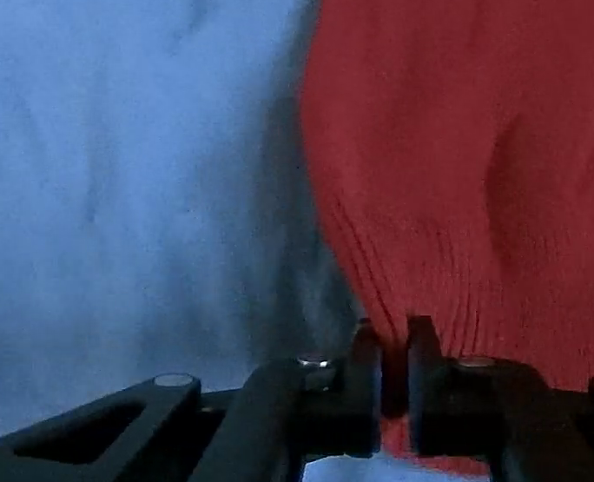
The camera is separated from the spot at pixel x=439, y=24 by 25.8 centimetres.
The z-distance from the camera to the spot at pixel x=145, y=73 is 23.4 centimetres.
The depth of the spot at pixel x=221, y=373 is 18.6 centimetres.
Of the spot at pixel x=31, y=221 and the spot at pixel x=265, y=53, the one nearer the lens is the spot at pixel x=31, y=221.
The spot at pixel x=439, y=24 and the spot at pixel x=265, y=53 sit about 7.5 centimetres from each other.
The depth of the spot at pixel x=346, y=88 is 23.4 centimetres.
